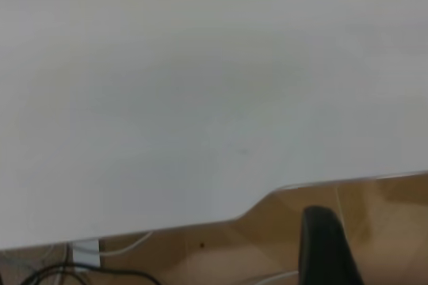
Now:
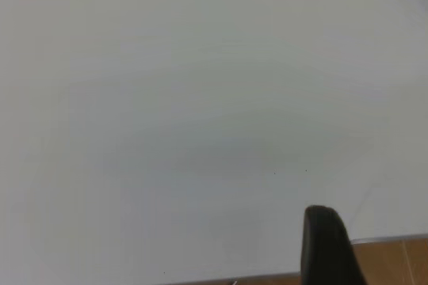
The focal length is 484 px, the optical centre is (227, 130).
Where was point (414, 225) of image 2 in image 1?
[343, 170]
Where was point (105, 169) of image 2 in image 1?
[20, 114]
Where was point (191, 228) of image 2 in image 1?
[118, 177]
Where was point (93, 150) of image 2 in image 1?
[5, 92]
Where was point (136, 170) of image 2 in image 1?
[56, 115]
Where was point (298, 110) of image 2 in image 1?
[233, 51]
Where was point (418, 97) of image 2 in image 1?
[355, 39]
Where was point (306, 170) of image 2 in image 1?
[239, 116]
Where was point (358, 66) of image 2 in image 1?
[296, 4]
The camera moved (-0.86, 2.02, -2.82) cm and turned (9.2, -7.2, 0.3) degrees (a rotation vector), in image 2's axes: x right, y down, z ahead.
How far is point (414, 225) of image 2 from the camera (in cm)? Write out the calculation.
Match in image 1: (343, 170)
Lens distortion: small
Without the rotation = (343, 170) rotated by (-9.2, 7.2, -0.3) degrees = (414, 253)
Parallax in y = 253 - 225 = 28 px
Pixels from centre = 253 - 130 = 123 px
Depth = (focal length × move down - pixels from centre × move ahead) / parallax = (484 × 2.02 - 123 × (-2.82)) / 28 = (977.68 - (-346.86)) / 28 = 1324.54 / 28 = 47.3 cm
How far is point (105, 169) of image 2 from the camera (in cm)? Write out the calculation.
Match in image 1: (20, 114)
Lens distortion: small
Without the rotation = (20, 114) rotated by (-9.2, 7.2, -0.3) degrees = (88, 192)
Parallax in y = 192 - 169 = 23 px
Pixels from centre = 192 - 130 = 62 px
Depth = (focal length × move down - pixels from centre × move ahead) / parallax = (484 × 2.02 - 62 × (-2.82)) / 23 = (977.68 - (-174.84)) / 23 = 1152.52 / 23 = 50.1 cm
